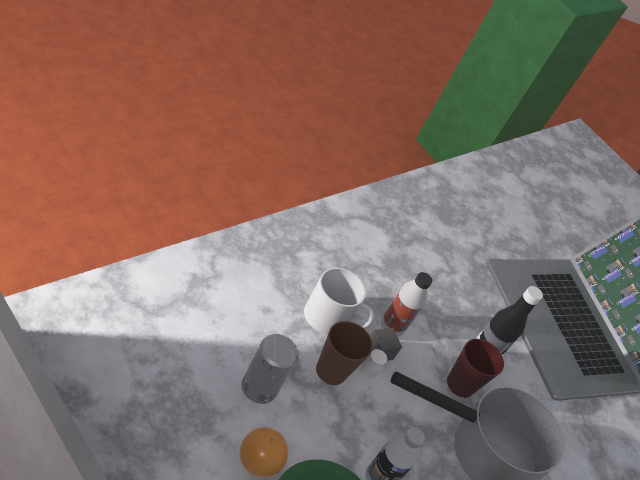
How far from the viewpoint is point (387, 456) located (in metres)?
1.362

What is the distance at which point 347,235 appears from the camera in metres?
1.800

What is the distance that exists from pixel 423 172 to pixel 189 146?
3.679 feet

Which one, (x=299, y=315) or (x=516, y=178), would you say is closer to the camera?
(x=299, y=315)

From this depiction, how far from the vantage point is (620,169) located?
2345 mm

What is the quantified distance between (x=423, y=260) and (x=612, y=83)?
2852 mm

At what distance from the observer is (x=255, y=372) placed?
1.402 meters

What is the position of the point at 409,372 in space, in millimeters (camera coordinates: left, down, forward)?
(-170, 251, 1611)

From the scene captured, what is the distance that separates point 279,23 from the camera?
11.772 ft

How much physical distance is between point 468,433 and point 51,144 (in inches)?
69.11

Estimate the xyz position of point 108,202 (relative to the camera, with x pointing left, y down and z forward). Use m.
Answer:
(0.650, -0.115, 2.612)

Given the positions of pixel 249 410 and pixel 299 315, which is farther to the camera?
pixel 299 315

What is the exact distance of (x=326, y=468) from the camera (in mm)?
1397

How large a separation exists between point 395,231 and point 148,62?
1.620 meters

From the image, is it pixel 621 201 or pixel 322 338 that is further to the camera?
pixel 621 201

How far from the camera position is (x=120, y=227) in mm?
2563

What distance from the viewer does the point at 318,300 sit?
5.130 feet

